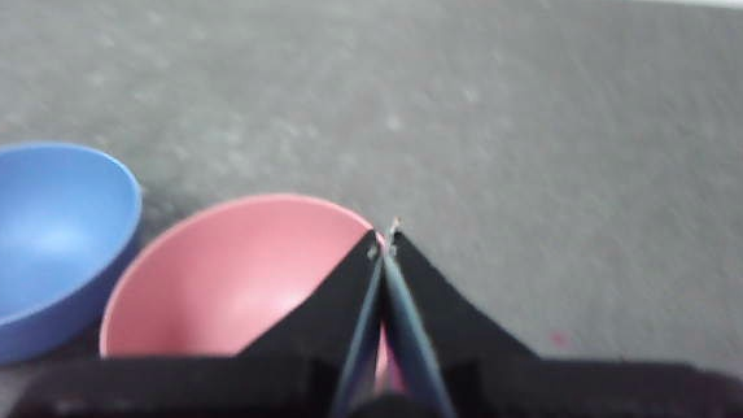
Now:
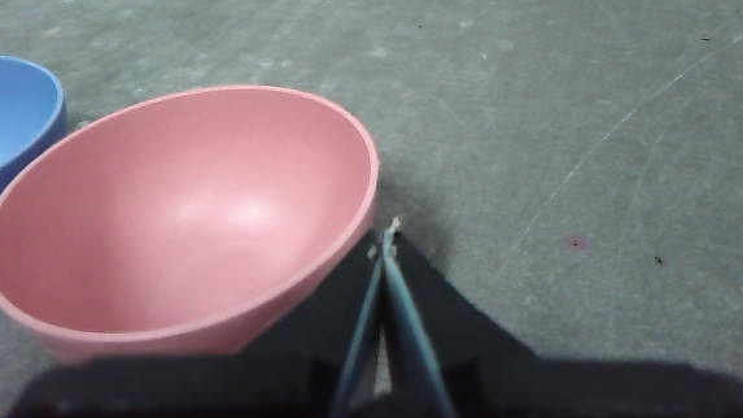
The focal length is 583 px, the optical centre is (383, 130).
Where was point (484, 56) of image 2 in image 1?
[487, 135]
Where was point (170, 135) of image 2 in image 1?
[231, 237]
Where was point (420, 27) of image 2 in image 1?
[431, 98]
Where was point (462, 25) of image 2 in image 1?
[468, 97]
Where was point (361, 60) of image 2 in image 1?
[378, 132]
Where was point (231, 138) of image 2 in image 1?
[280, 238]
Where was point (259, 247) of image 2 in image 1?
hidden
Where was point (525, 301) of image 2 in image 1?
hidden
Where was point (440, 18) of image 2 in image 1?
[449, 89]
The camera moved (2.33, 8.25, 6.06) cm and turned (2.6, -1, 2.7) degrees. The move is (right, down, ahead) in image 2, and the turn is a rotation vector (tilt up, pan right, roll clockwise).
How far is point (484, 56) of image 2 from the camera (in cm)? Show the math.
In image 1: (487, 135)
Lens distortion: small
Corrected for the turn = (487, 135) rotated by (-2.6, 1, -2.7) degrees = (498, 156)
Disparity in y = 156 - 56 = 100 px
Pixels from centre = 156 - 130 = 26 px
Depth = (focal length * move down - pixels from centre * move ahead) / disparity = (583 * 8.25 - 26 * 6.06) / 100 = (4809.75 - 157.56) / 100 = 4652.19 / 100 = 46.5 cm
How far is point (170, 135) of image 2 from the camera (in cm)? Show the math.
In image 1: (231, 237)
Lens distortion: small
Corrected for the turn = (231, 237) rotated by (-2.6, 1, -2.7) degrees = (246, 271)
Disparity in y = 271 - 135 = 136 px
Pixels from centre = 271 - 130 = 141 px
Depth = (focal length * move down - pixels from centre * move ahead) / disparity = (583 * 8.25 - 141 * 6.06) / 136 = (4809.75 - 854.46) / 136 = 3955.29 / 136 = 29.1 cm
